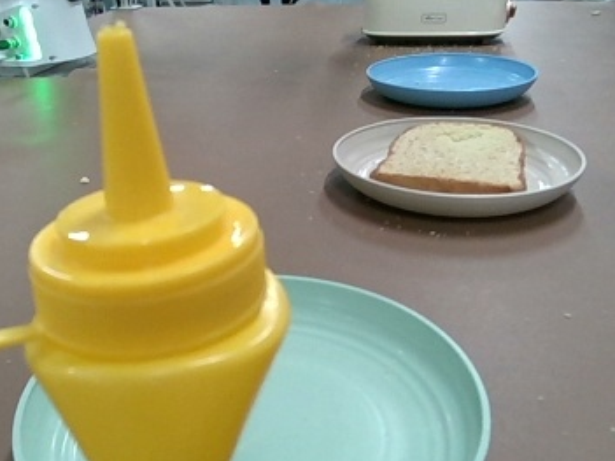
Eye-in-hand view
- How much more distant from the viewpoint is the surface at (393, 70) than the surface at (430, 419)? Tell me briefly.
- 58.5 centimeters farther.
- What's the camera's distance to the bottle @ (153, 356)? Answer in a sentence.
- It's roughly 9.0 centimeters from the lens.
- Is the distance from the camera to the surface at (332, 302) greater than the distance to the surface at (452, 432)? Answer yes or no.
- Yes.
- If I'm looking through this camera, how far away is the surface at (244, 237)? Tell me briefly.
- Roughly 9.7 centimeters.
